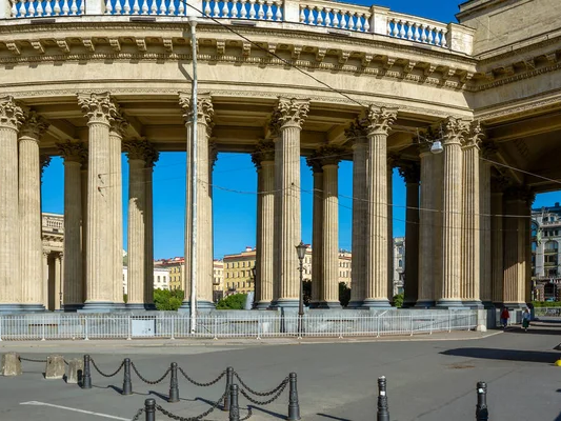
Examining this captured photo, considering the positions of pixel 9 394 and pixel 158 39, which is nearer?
pixel 9 394

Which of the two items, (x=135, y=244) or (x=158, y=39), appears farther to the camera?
(x=135, y=244)

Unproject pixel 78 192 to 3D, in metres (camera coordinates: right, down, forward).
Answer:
(-10.94, -1.00, 34.99)

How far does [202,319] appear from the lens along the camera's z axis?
27.8 meters

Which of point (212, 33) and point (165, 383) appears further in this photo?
point (212, 33)

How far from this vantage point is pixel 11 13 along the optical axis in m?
30.2

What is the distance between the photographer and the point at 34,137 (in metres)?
31.3

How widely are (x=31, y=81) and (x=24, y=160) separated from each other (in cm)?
392

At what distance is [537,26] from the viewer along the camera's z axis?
32.7 m

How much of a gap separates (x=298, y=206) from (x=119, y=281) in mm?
9452

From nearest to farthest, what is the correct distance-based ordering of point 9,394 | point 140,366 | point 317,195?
point 9,394, point 140,366, point 317,195

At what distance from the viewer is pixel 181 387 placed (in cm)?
1456

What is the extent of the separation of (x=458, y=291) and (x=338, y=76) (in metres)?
12.1

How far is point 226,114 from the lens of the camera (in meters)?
32.9

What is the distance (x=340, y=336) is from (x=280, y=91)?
37.8 feet

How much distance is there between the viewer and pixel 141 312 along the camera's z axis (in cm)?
2880

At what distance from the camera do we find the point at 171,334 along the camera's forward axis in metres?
27.7

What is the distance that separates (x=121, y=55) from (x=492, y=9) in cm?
1940

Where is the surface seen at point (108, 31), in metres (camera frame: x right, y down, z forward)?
(-7.57, -7.92, 28.55)

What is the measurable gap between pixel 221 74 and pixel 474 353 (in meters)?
16.3

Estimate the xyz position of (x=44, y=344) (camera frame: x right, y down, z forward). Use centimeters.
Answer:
(-933, 531, 2556)

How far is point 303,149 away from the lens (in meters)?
38.8

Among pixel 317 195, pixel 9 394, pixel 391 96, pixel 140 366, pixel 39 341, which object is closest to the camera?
pixel 9 394
